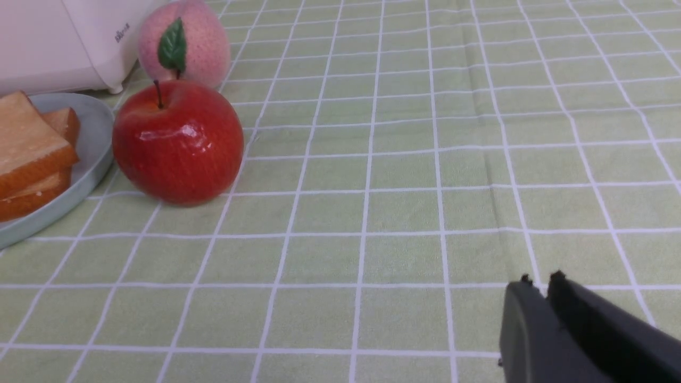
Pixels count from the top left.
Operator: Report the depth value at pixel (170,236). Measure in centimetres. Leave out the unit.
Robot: 31.4
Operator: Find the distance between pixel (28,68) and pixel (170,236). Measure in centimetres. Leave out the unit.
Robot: 23.1
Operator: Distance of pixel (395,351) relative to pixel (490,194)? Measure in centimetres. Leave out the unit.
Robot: 12.4
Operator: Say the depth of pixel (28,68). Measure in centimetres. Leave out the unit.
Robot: 41.4
